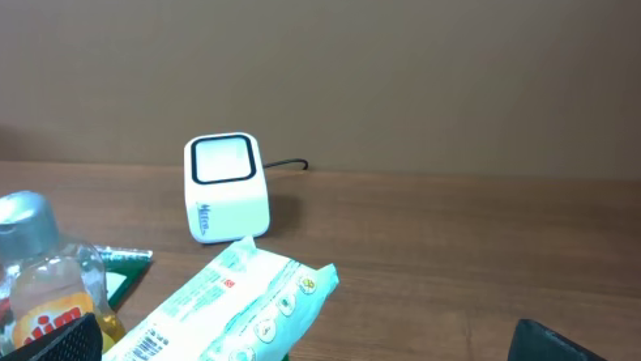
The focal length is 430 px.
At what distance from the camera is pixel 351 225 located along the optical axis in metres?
0.490

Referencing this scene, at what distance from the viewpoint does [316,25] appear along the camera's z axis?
545 millimetres

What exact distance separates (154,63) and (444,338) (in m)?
0.516

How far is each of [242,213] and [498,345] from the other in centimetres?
27.1

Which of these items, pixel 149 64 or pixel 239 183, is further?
pixel 149 64

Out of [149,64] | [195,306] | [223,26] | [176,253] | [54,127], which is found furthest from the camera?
[54,127]

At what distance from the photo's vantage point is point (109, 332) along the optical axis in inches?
9.80

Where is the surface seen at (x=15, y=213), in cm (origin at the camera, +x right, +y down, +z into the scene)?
(-14.9, 1.6, 20.0)

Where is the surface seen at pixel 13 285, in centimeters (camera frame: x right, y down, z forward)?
(-15.6, 5.3, 20.7)

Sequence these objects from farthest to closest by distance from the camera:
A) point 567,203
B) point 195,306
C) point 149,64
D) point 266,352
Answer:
point 149,64
point 567,203
point 195,306
point 266,352

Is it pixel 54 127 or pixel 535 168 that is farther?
pixel 54 127

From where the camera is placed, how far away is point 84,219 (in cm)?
52.0

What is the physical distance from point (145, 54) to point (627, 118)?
64.6cm

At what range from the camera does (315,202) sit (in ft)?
1.783

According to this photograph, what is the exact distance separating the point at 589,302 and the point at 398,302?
0.161 metres

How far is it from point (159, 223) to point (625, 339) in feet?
1.536

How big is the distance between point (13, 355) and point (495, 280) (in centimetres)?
39.3

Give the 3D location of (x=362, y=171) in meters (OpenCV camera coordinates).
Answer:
(0.060, -0.012, 0.624)

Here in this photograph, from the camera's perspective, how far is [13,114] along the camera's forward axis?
66.9cm

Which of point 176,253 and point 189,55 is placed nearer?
point 176,253

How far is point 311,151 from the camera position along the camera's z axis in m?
0.626

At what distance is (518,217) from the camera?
1.628 feet

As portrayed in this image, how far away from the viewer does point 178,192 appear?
0.578 meters
